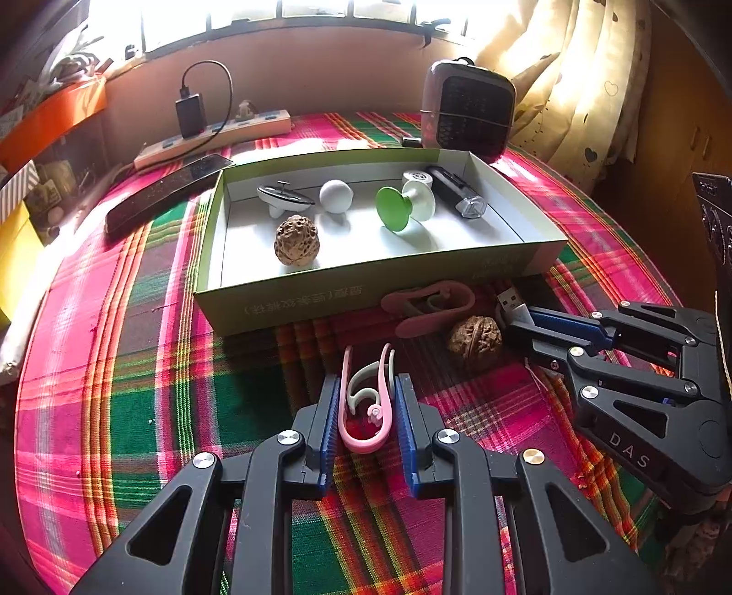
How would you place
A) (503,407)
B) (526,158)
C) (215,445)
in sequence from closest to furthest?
(215,445) → (503,407) → (526,158)

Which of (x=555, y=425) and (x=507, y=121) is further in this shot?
(x=507, y=121)

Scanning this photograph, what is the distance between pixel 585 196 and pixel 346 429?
0.495m

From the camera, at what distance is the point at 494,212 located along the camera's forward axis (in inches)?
9.23

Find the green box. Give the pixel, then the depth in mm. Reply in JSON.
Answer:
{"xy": [366, 293], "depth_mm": 145}

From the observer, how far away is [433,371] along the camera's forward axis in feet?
0.452

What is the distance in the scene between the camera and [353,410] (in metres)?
0.111

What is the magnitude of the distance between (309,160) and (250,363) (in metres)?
0.172

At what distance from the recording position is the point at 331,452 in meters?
0.078

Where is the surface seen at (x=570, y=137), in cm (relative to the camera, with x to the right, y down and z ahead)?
(58.9, -49.7, 53.6)

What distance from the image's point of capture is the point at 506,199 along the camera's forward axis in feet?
0.715

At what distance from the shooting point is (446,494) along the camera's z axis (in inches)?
2.46

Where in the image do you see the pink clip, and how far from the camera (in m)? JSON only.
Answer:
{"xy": [366, 408], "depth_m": 0.117}

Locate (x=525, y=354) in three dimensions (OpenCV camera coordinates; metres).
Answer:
(0.086, 0.024, 0.134)

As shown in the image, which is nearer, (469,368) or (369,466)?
(369,466)

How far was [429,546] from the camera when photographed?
85mm

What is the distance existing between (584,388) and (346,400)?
0.096 m

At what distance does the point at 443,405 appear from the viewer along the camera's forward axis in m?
0.127

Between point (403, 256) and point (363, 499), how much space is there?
0.110 m
